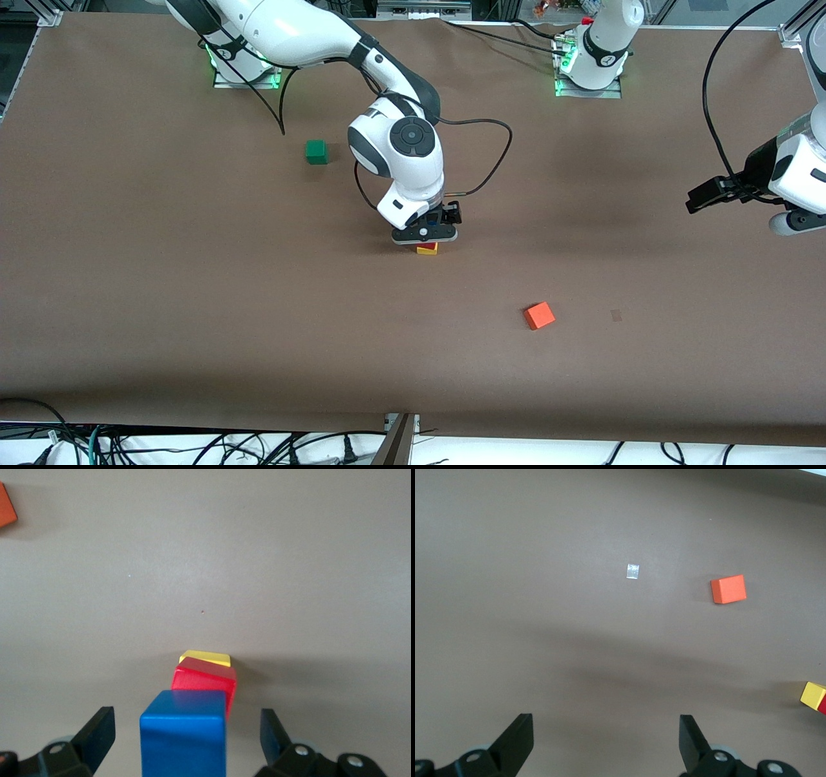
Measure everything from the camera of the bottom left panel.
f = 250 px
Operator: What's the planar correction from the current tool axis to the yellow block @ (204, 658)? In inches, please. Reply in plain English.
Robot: 0.4 inches right and 0.6 inches up, then it's aligned.
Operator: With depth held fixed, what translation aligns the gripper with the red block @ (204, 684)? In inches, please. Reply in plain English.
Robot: 0.4 inches right and 0.4 inches up in the end effector's frame.
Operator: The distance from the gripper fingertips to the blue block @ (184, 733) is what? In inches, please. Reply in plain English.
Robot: Around 1.0 inches to the blue block @ (184, 733).
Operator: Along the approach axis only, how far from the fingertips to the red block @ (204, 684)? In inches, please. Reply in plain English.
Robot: 1.1 inches.
